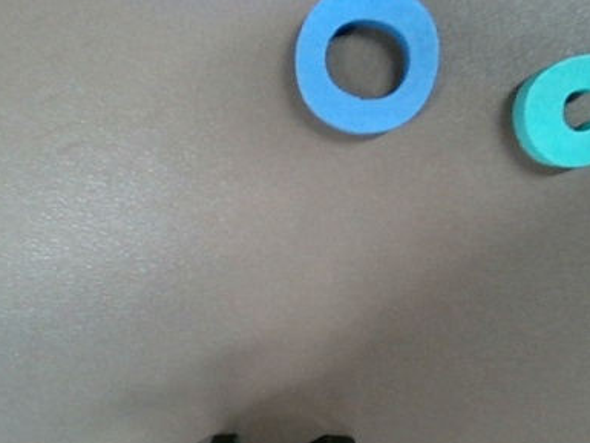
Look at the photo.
Q: Camera-to-point at (238, 367) range? Reply in plain English.
A: 152 millimeters.
Q: Give me the range from the camera to the point at (443, 134). Reply in plain English.
A: Estimated at 143 millimeters.
Q: Is the separation between the point at (581, 134) and the camera under 60 millimeters? Answer yes or no.
A: No
Q: Determine the distance from the point at (236, 316) to the point at (238, 367). Reply in plain English.
A: Somewhere around 14 millimeters.
Q: If you measured straight from the point at (581, 134) to the point at (368, 89) with a ruler, what would you get? Reply in plain English.
A: Straight line: 50 millimeters.
Q: depth from camera for the point at (236, 316)
Reply in plain English.
A: The point at (236, 316) sits about 151 millimeters away.
Q: What's the camera depth reading for the point at (368, 89)? Reply in plain English.
A: Around 142 millimeters.
